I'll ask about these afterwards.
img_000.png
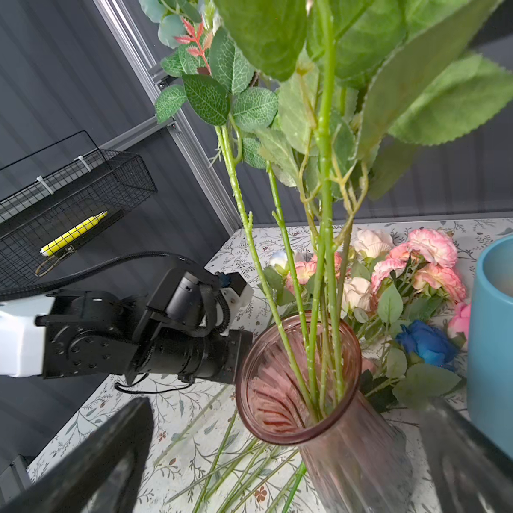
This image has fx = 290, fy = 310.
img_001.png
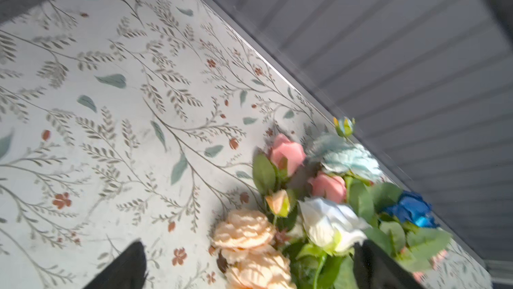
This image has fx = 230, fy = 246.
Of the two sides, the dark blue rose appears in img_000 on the right.
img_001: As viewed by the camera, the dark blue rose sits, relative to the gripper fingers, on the right.
